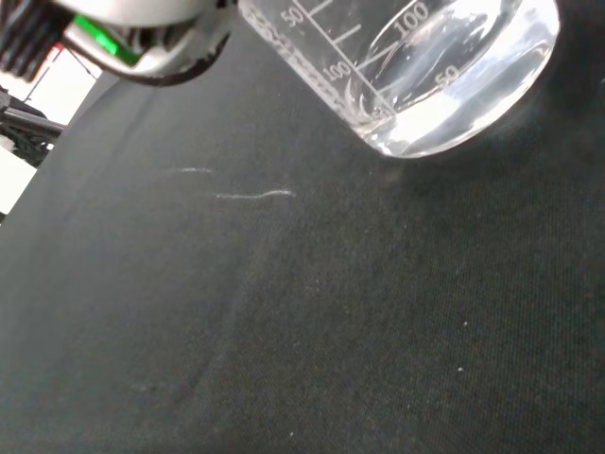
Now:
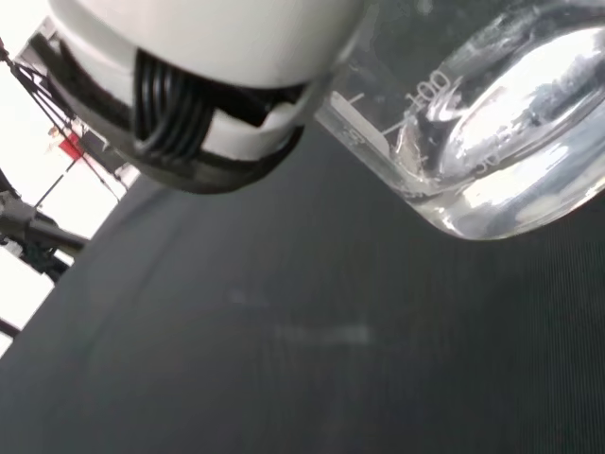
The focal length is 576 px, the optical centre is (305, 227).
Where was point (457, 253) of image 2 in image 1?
hidden
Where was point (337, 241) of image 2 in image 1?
[276, 116]
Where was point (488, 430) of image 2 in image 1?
[369, 270]
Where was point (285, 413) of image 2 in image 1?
[220, 271]
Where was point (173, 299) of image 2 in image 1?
[136, 179]
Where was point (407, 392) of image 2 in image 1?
[315, 245]
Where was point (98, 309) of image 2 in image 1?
[73, 193]
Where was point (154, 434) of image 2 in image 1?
[116, 297]
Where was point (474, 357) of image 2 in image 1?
[369, 211]
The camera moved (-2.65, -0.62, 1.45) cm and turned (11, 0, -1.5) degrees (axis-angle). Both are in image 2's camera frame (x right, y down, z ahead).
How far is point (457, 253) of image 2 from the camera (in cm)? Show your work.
In image 1: hidden, so can't triangulate
Estimated depth ≈ 19.0 cm
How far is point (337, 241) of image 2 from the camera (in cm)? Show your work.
In image 1: (276, 116)
Lens distortion: small
With the camera's turn undone = (276, 116) rotated by (-11, 0, 1.5) degrees = (278, 227)
Disparity in x = 278 - 337 = -59 px
Pixels from centre = 278 - 305 = -27 px
Depth = (focal length · move right - pixels from centre · move ahead) / disparity = (576 · (-2.65) - (-27) · 1.45) / (-59) = (-1526.4 - (-39.15)) / (-59) = -1487.25 / (-59) = 25.2 cm
